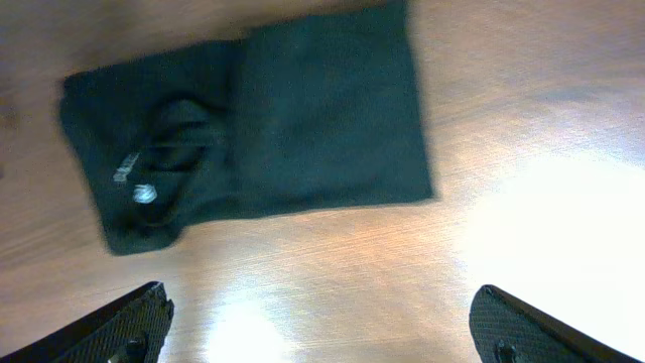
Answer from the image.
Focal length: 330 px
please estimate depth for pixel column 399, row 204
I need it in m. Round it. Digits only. 0.29
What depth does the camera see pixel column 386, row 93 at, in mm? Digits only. 254
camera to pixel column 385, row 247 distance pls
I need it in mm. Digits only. 302
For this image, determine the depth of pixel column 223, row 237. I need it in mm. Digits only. 338
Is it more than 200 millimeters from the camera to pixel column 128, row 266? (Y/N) Y
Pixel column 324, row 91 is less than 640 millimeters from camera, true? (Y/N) Y
